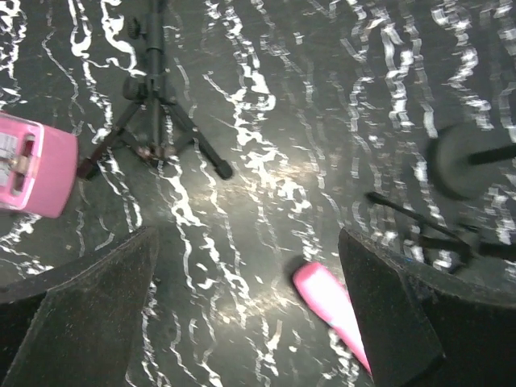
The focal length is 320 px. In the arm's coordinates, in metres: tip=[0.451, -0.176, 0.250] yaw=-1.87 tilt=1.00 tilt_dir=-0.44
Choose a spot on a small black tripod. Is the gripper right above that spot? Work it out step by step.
Small black tripod: pixel (154, 121)
Going straight down, the gripper lands at: (206, 232)
Error right in the picture ≈ -0.059 m
Error up in the picture ≈ 0.110 m
Picture right, in the arm's axes = (cos(yaw), sin(yaw)) = (cos(-1.87), sin(-1.87)) = (-0.295, -0.956)
Picture up, in the arm's axes = (-sin(yaw), cos(yaw)) = (0.956, -0.295)
Move = error right × picture right + error up × picture up = -0.059 × (-0.295, -0.956) + 0.110 × (0.956, -0.295) = (0.123, 0.024) m
New position = tip + move = (0.451, -0.176) + (0.123, 0.024) = (0.574, -0.152) m
Length of the move = √(0.123² + 0.024²) = 0.125 m
Lined up (within 0.02 m)? 0.125 ≥ 0.02, so no
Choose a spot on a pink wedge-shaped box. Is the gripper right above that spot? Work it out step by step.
Pink wedge-shaped box: pixel (36, 165)
Going straight down, the gripper lands at: (206, 232)
Error right in the picture ≈ -0.157 m
Error up in the picture ≈ 0.058 m
Picture right, in the arm's axes = (cos(yaw), sin(yaw)) = (cos(-1.87), sin(-1.87)) = (-0.295, -0.956)
Picture up, in the arm's axes = (-sin(yaw), cos(yaw)) = (0.956, -0.295)
Move = error right × picture right + error up × picture up = -0.157 × (-0.295, -0.956) + 0.058 × (0.956, -0.295) = (0.102, 0.133) m
New position = tip + move = (0.451, -0.176) + (0.102, 0.133) = (0.553, -0.043) m
Length of the move = √(0.102² + 0.133²) = 0.168 m
Lined up (within 0.02 m)? 0.168 ≥ 0.02, so no
